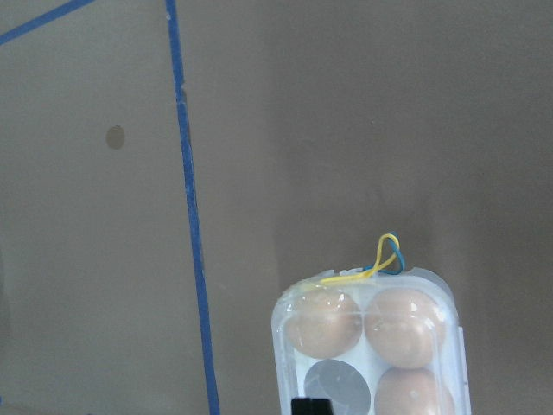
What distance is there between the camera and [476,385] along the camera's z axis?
24.8 cm

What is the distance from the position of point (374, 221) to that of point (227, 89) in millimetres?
150

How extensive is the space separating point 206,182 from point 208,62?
0.09m

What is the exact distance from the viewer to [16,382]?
17.88 inches

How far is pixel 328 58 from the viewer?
0.27 metres

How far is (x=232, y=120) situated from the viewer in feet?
1.01

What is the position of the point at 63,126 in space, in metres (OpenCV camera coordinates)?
(-0.209, -0.078, 0.390)

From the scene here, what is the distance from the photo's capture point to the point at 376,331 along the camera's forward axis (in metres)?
0.23

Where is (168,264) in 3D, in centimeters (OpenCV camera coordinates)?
(-9.5, 5.0, 34.6)

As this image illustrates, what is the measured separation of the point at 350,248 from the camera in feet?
0.91

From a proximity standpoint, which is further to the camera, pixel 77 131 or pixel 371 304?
pixel 77 131

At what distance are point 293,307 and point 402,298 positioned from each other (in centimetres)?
6.9

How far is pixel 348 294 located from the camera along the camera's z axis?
242 millimetres

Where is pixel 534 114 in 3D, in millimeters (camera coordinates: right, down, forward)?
(146, -52, 226)

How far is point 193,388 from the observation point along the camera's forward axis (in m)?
0.34

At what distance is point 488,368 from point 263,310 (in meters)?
0.16

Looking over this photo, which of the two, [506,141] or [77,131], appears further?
[77,131]

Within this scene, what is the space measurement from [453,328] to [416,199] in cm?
8.1

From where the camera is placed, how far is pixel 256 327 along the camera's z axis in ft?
1.03

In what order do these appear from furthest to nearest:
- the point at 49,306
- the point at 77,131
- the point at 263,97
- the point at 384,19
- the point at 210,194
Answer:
the point at 49,306
the point at 77,131
the point at 210,194
the point at 263,97
the point at 384,19

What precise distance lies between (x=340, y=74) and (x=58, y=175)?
297 millimetres

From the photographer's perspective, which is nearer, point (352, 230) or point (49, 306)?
point (352, 230)

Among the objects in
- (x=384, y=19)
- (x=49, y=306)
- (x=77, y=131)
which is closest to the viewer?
(x=384, y=19)
